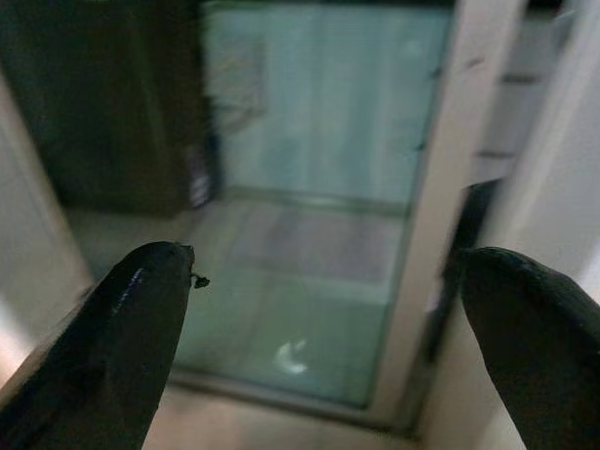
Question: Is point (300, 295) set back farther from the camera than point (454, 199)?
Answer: Yes

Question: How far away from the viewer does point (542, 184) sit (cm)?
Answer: 39.2 centimetres

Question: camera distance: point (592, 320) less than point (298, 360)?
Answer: Yes

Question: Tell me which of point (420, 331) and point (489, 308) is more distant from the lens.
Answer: Point (420, 331)

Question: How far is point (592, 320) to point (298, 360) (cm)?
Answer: 85.7 centimetres

